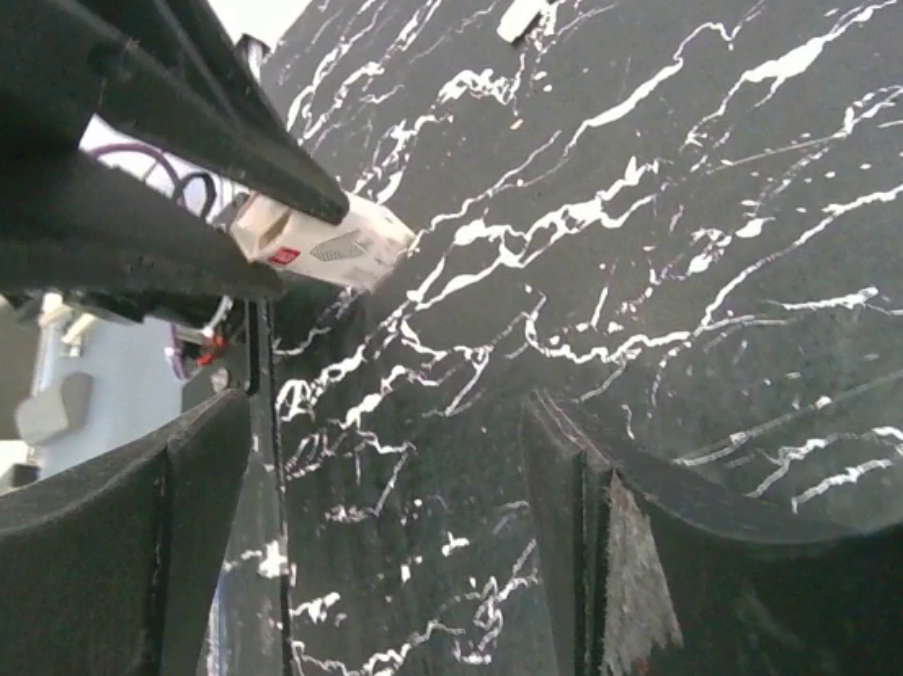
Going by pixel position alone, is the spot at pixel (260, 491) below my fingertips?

yes

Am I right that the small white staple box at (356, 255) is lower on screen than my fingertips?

no

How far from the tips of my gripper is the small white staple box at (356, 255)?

0.081 m

